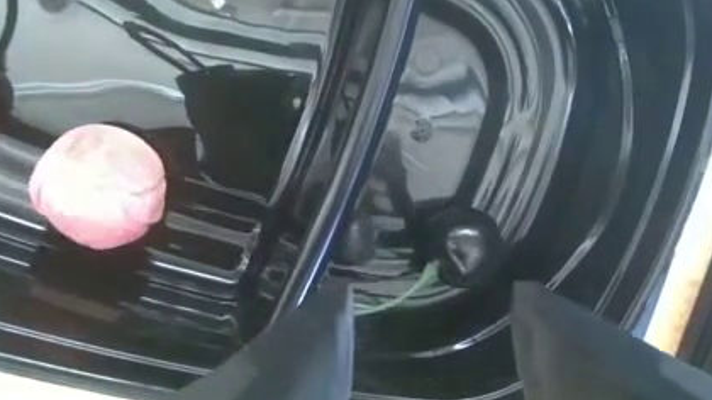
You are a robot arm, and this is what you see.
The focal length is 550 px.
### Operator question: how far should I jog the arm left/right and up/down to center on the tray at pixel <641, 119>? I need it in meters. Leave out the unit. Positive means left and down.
(-0.062, -0.028)

